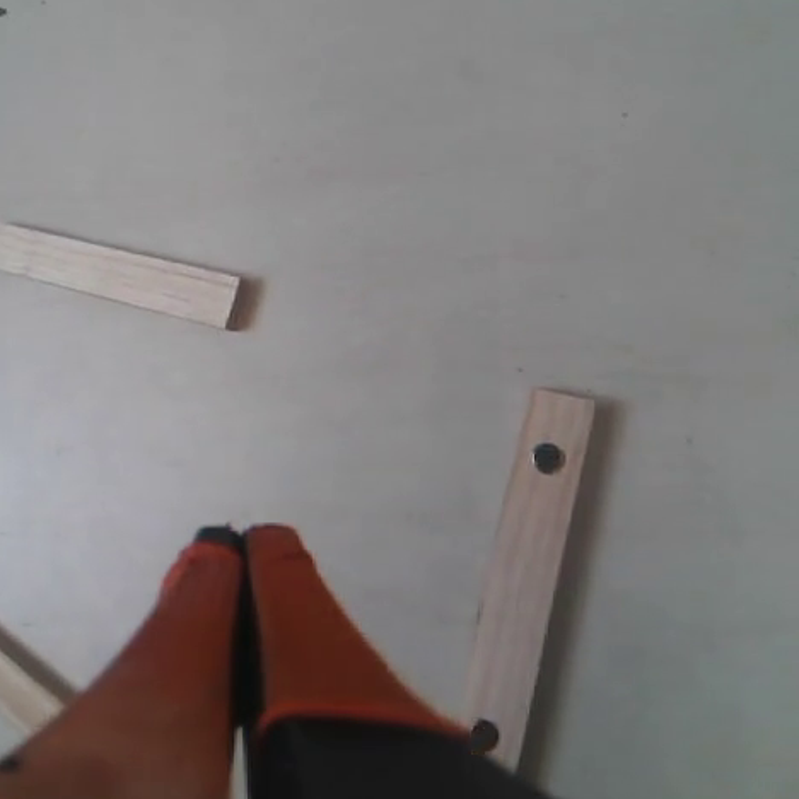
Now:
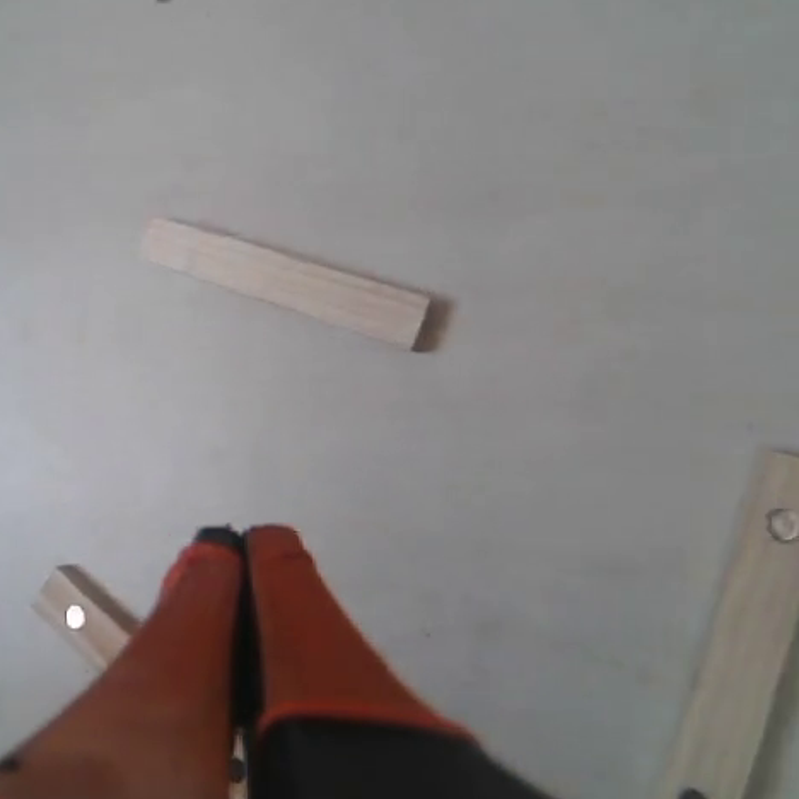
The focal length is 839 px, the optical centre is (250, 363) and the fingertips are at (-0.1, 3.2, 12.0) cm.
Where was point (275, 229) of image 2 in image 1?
[104, 226]
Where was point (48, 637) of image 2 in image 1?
out of view
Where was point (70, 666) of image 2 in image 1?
out of view
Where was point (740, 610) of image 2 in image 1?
[514, 542]
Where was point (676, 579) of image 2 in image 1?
[460, 520]
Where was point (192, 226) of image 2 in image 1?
[29, 228]
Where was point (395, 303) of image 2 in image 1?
[210, 285]
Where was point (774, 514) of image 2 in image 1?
[540, 449]
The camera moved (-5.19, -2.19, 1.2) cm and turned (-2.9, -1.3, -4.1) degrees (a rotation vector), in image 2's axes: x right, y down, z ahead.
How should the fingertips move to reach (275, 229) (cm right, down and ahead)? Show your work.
In image 1: (104, 226)
Lens distortion: small
Without the rotation = (104, 226) rotated by (2.9, 1.3, 4.1) degrees = (134, 173)
Disparity in x = 134 - 275 = -141 px
Pixels from centre = 134 - 250 = -116 px
Depth = (focal length × move right - pixels from centre × move ahead) / disparity = (839 × (-5.19) - (-116) × 1.2) / (-141) = (-4354.41 - (-139.2)) / (-141) = -4215.21 / (-141) = 29.9 cm
Right of the camera = (x - centre x) × depth / focal length = (275 - 250) × 29.9 / 839 = 0.9 cm
Down from the camera = (y - centre y) × depth / focal length = (229 - 363) × 29.9 / 839 = -4.8 cm
Offset = (right, down, depth) - fingertips = (0.9, -4.8, 29.9) - (-0.1, 3.2, 12.0) = (1.0, -8.0, 17.9) cm
Between the fingers? no
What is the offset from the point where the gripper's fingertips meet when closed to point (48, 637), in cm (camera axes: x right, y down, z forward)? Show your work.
In image 1: out of view, so can't triangulate
Depth by eye ≈ 31.3 cm
Right of the camera = (x - centre x) × depth / focal length = (48 - 250) × 31.3 / 839 = -7.5 cm
Down from the camera = (y - centre y) × depth / focal length = (637 - 363) × 31.3 / 839 = 10.2 cm
Offset = (right, down, depth) - fingertips = (-7.5, 10.2, 31.3) - (-0.1, 3.2, 12.0) = (-7.4, 7.0, 19.3) cm
Between the fingers? no
